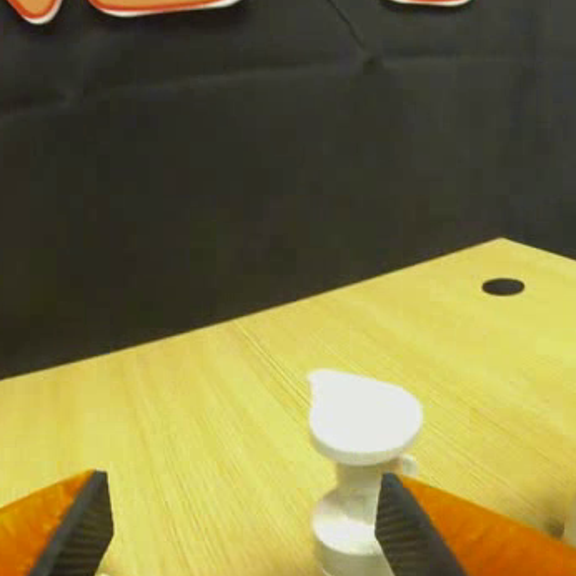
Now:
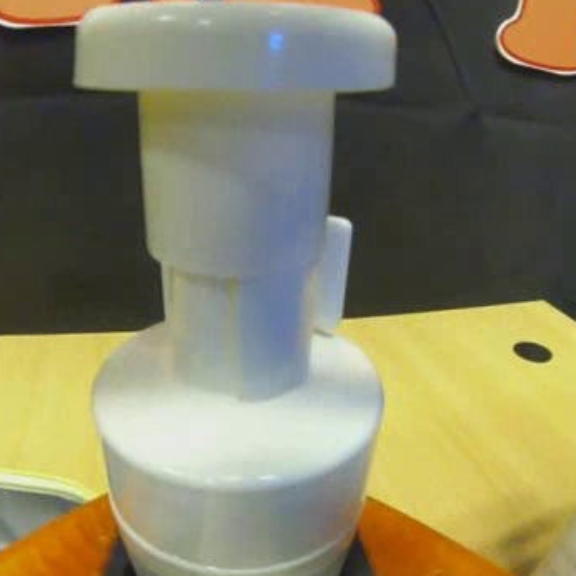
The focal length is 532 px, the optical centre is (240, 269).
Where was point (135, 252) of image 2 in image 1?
[63, 274]
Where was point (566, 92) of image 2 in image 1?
[461, 21]
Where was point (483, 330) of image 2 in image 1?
[446, 278]
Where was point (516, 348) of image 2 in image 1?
[485, 287]
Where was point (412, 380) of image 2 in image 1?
[386, 343]
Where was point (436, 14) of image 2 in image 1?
out of view
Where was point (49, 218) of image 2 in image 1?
out of view
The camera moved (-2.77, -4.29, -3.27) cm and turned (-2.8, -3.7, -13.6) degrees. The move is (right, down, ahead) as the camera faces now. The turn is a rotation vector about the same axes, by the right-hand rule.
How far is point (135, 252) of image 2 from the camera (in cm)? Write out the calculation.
Same point in image 1: (63, 274)
Lens distortion: too large to triangulate
Depth ≈ 59.9 cm
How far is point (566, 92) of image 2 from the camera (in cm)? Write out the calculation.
Same point in image 1: (461, 21)
Lens distortion: too large to triangulate
Depth ≈ 55.8 cm
